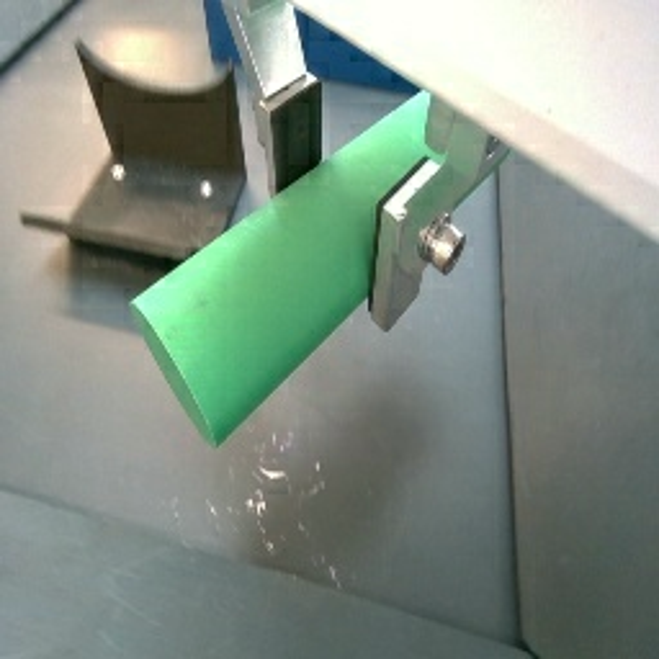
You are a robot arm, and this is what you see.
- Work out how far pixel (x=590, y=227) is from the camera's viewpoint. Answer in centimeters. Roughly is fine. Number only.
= 25
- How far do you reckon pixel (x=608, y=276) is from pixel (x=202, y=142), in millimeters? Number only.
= 288
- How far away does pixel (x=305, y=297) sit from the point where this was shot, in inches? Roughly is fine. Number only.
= 4
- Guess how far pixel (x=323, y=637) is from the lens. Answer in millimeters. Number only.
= 170
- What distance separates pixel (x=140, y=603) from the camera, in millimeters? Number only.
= 168
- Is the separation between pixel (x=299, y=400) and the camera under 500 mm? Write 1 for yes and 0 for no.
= 1
